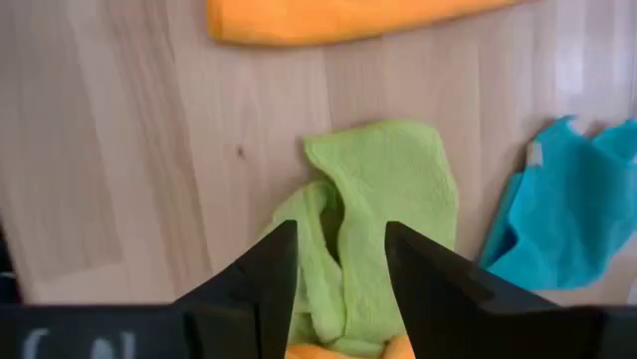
Relative to the cloth @ [381, 161], the orange towel @ [246, 21] is on the left in the image.
The way the cloth @ [381, 161] must go, vertically in the frame, to land at the orange towel @ [246, 21] is up.
